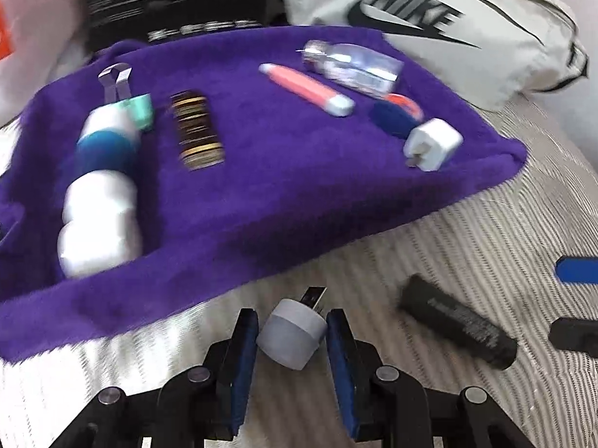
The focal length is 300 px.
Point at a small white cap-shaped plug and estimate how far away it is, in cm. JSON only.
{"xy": [293, 334], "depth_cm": 10.7}
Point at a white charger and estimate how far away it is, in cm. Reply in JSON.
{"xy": [433, 143], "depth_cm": 16.9}
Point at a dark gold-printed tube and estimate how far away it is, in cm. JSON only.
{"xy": [196, 133], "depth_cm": 16.7}
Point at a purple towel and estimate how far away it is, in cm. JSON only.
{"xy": [248, 176], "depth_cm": 16.6}
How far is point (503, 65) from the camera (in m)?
0.209
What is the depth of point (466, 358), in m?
0.128
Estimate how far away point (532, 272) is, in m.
0.160
